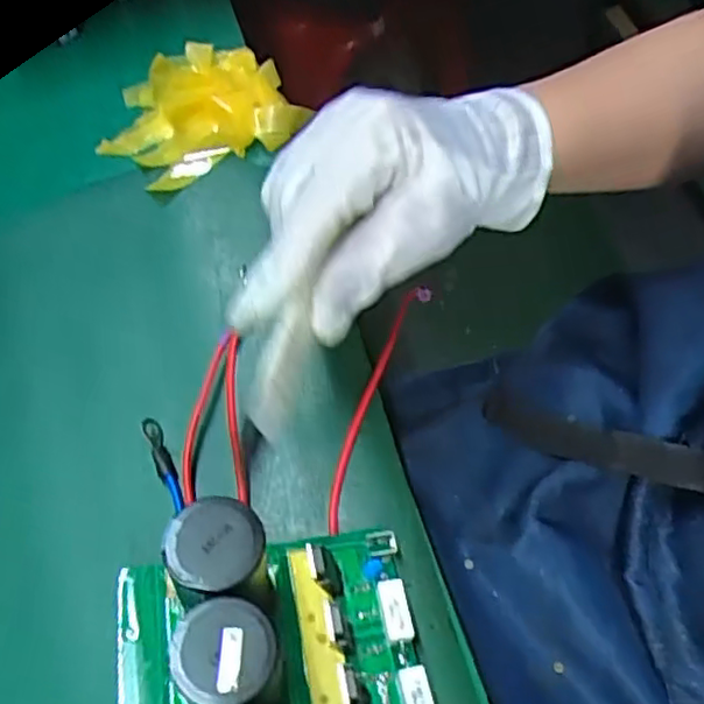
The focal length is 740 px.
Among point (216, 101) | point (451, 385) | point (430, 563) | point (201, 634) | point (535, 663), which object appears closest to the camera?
point (201, 634)

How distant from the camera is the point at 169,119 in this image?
0.411 metres

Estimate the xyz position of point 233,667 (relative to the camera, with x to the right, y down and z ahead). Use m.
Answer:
(-0.036, 0.097, 0.228)

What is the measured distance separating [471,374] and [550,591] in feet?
0.616

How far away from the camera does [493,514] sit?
39.2cm

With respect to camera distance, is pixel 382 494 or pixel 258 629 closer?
pixel 258 629

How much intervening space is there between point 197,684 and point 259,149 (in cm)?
27.4

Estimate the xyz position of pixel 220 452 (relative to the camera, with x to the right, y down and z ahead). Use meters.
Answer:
(-0.058, 0.045, 0.331)

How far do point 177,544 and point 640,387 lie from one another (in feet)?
0.948

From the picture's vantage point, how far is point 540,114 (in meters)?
0.331

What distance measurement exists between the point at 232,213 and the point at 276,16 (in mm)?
546

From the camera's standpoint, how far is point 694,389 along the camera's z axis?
1.329 ft

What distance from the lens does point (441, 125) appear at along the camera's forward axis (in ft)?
0.957

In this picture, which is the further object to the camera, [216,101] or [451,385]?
[451,385]

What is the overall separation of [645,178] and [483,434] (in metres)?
0.159

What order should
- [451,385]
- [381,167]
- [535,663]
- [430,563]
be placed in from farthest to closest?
1. [451,385]
2. [535,663]
3. [430,563]
4. [381,167]

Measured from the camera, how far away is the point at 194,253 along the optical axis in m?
0.383

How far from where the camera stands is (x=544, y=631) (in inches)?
14.32

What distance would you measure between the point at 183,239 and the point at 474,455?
19.1 centimetres

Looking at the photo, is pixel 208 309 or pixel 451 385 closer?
pixel 208 309

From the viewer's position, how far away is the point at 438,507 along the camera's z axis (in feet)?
1.259

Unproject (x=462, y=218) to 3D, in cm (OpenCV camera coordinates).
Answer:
(4.5, -5.4, 30.4)

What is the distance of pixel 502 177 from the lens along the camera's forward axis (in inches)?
12.42
